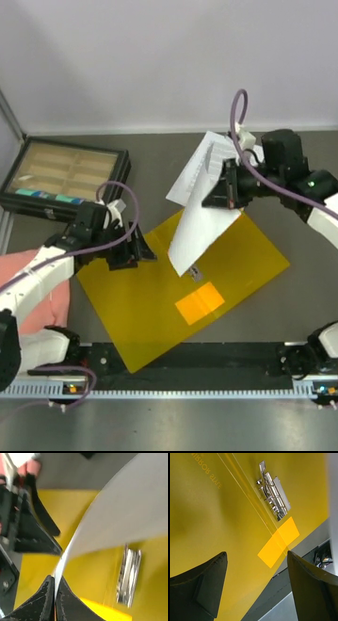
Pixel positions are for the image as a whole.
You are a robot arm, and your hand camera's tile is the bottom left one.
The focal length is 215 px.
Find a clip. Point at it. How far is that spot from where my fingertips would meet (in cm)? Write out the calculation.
Where the fingertips would meet: pixel (55, 579), depth ~ 14.9 cm
Clip: pixel (130, 573), depth ~ 37.7 cm
Forward = object depth - fingertip depth = 37.7 - 14.9 = 22.8 cm
Right of the fingertips ~ 12.7 cm
Down from the fingertips ~ 2.1 cm
Total distance = sqrt(forward**2 + right**2 + down**2) = sqrt(22.8**2 + 12.7**2 + 2.1**2) = 26.2 cm
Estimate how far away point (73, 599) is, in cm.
9.8
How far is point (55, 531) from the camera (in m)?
0.409
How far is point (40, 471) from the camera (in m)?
0.534
